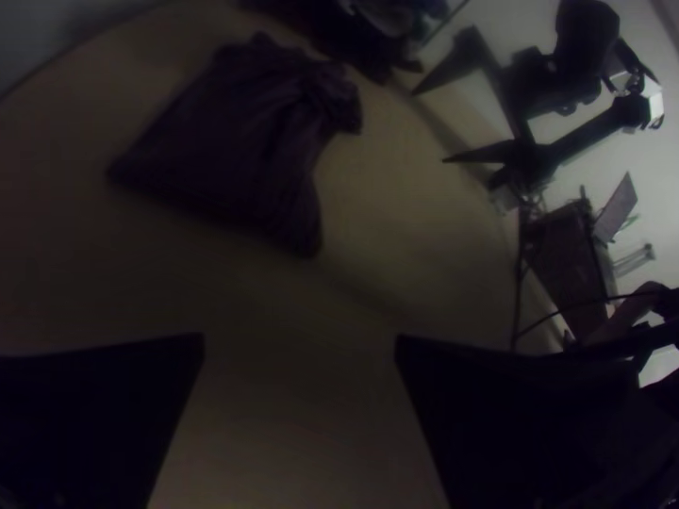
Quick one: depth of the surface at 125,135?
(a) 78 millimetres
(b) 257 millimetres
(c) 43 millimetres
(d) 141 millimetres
(b)
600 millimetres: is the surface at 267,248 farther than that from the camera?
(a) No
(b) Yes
(a)
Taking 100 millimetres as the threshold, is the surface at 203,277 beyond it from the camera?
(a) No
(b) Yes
(b)
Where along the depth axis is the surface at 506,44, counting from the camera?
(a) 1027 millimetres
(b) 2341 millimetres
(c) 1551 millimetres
(a)
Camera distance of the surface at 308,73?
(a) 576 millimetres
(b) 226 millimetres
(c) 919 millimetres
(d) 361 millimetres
(d)
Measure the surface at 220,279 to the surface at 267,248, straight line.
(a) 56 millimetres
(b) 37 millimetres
(a)
